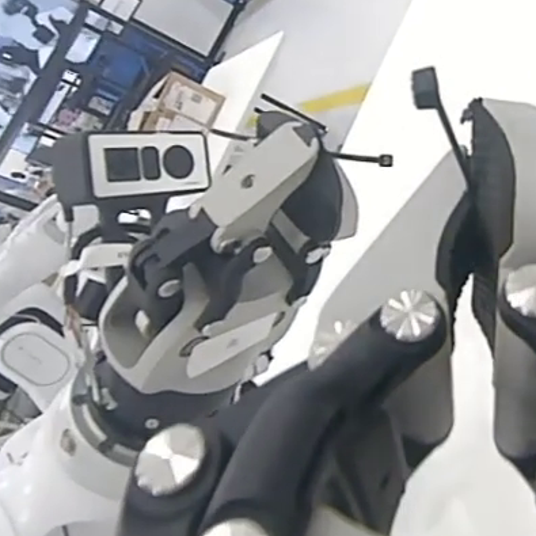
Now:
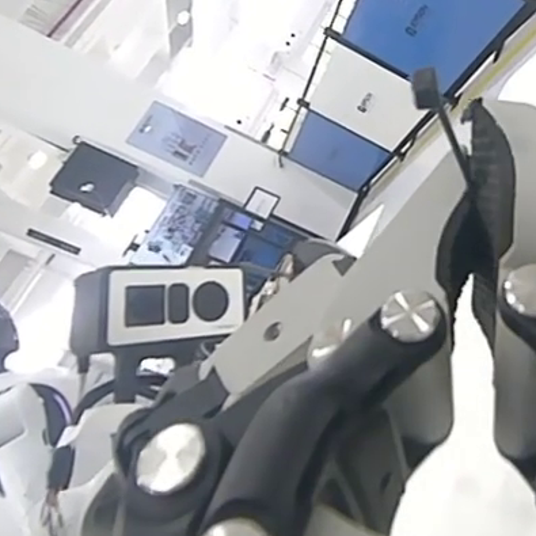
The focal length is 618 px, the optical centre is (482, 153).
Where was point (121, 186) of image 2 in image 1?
out of view
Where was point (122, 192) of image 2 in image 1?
out of view
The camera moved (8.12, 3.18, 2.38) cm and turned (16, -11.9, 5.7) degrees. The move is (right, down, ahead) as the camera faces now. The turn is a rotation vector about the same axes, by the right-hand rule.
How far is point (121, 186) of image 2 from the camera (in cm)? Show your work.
Same point in image 1: out of view, so can't triangulate
Depth by eye: about 518.3 cm
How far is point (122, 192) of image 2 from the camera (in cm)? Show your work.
Same point in image 1: out of view, so can't triangulate
Depth by eye: about 519.2 cm
